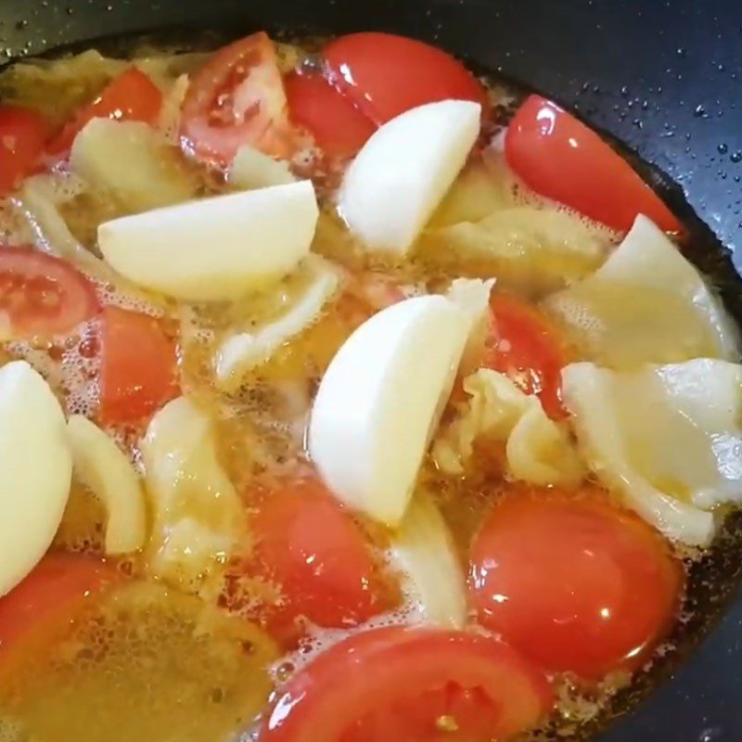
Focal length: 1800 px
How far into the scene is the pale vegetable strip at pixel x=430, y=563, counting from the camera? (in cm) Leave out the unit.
46.3

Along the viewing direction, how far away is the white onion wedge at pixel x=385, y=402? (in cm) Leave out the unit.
45.7

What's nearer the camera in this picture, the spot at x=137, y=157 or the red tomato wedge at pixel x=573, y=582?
red tomato wedge at pixel x=573, y=582

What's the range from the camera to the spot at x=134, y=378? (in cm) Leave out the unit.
48.8

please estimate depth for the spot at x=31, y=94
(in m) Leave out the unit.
0.569

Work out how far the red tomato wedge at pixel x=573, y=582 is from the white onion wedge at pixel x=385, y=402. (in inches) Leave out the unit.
2.6

